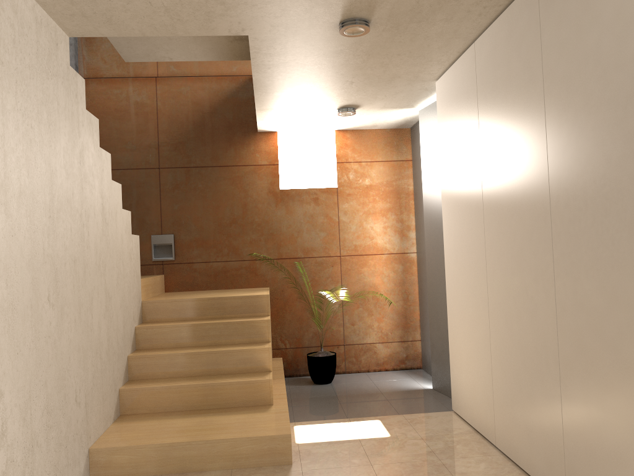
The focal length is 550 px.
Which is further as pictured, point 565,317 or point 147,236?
point 147,236

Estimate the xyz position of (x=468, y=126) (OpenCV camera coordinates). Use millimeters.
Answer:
(978, -715, 3534)

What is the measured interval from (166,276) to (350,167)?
218cm

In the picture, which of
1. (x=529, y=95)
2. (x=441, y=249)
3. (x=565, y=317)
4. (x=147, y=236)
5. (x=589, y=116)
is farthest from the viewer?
(x=147, y=236)

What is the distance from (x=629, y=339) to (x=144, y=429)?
2.76m

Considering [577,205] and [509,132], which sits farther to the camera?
[509,132]

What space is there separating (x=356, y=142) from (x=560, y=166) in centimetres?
342

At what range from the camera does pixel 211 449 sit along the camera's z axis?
3.17 m

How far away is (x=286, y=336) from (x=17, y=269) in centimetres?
354

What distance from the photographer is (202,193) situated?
220 inches

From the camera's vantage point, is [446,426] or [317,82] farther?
[317,82]

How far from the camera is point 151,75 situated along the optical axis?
5679mm

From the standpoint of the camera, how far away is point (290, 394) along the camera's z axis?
4.93m

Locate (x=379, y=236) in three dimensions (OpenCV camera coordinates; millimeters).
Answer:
(656, -16, 5733)

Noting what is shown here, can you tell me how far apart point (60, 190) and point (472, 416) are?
9.56 ft

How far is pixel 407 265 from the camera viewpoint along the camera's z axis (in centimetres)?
575

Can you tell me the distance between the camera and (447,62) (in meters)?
3.78

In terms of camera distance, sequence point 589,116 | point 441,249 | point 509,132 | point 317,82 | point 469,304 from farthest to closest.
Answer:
1. point 441,249
2. point 317,82
3. point 469,304
4. point 509,132
5. point 589,116

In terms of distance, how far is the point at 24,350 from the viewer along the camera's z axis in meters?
2.37

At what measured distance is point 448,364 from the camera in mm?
4601

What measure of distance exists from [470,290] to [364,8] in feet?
6.19

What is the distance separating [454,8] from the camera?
294cm

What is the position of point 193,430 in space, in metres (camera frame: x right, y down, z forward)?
(-0.76, 1.18, 3.36)
